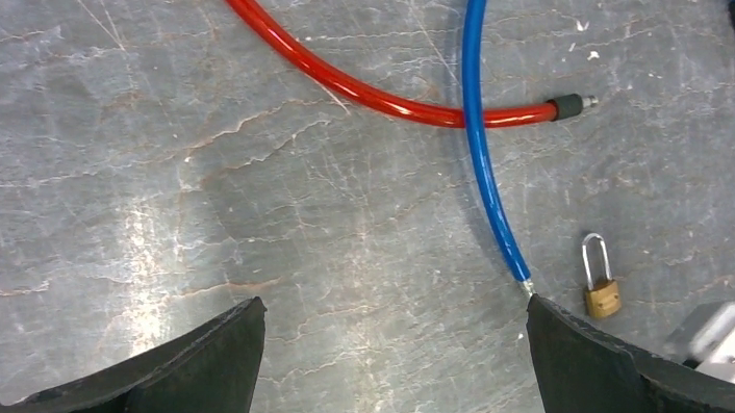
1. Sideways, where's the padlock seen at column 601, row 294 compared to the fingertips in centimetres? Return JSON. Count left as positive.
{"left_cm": -17}
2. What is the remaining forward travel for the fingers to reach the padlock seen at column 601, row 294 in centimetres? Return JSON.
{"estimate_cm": 13}
